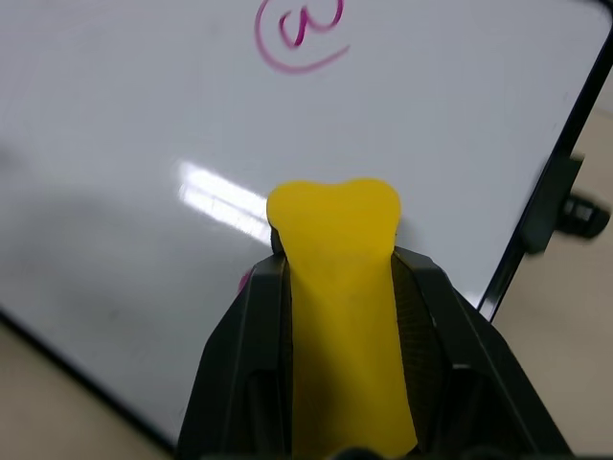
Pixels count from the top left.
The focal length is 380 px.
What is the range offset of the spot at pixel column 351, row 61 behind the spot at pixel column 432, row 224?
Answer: 0.9 in
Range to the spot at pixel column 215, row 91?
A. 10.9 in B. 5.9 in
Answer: B
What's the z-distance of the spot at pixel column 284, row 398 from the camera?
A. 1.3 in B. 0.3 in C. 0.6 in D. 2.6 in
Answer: D
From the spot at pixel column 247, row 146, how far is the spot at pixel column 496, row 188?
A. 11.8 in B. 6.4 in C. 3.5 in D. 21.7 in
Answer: C
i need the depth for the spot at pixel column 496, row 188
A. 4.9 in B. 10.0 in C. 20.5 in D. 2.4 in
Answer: A
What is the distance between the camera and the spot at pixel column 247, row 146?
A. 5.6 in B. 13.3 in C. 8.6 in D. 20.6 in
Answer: A
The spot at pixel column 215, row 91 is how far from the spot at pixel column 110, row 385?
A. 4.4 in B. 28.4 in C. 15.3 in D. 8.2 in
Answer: A
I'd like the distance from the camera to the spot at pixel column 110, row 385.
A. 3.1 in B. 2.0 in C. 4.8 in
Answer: C
